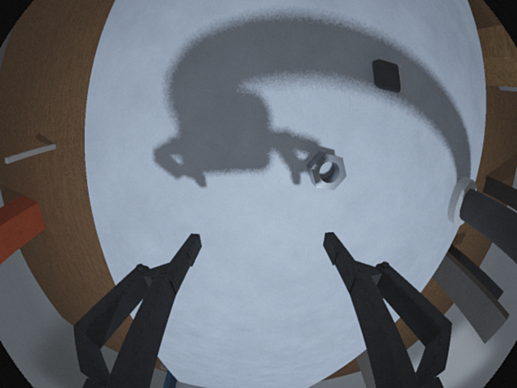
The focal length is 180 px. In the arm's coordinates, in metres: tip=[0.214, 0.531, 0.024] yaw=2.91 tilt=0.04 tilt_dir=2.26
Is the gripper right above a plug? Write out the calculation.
Plug: at (388, 76)
Going straight down, the gripper lands at: (259, 200)
Gap right in the image ≈ 0.132 m
Gap up in the image ≈ 0.137 m
Image right, in the arm's axes = (cos(yaw), sin(yaw)) = (cos(2.91), sin(2.91)) = (-0.973, 0.230)
Image up, in the arm's axes = (-sin(yaw), cos(yaw)) = (-0.230, -0.973)
Move = gap right × image right + gap up × image up = 0.132 × (-0.973, 0.230) + 0.137 × (-0.230, -0.973) = (-0.160, -0.103) m
New position = tip + move = (0.214, 0.531) + (-0.160, -0.103) = (0.054, 0.428) m
Distance to move = √((-0.160)² + (-0.103)²) = 0.190 m
Lined up (within 0.02 m)? 0.190 ≥ 0.02, so no
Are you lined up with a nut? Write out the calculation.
Nut: at (335, 172)
Going straight down, the gripper lands at: (259, 200)
Gap right in the image ≈ 0.073 m
Gap up in the image ≈ 0.032 m
Image right, in the arm's axes = (cos(yaw), sin(yaw)) = (cos(2.91), sin(2.91)) = (-0.973, 0.230)
Image up, in the arm's axes = (-sin(yaw), cos(yaw)) = (-0.230, -0.973)
Move = gap right × image right + gap up × image up = 0.073 × (-0.973, 0.230) + 0.032 × (-0.230, -0.973) = (-0.078, -0.014) m
New position = tip + move = (0.214, 0.531) + (-0.078, -0.014) = (0.136, 0.517) m
Distance to move = √((-0.078)² + (-0.014)²) = 0.079 m
Lined up (within 0.02 m)? 0.079 ≥ 0.02, so no
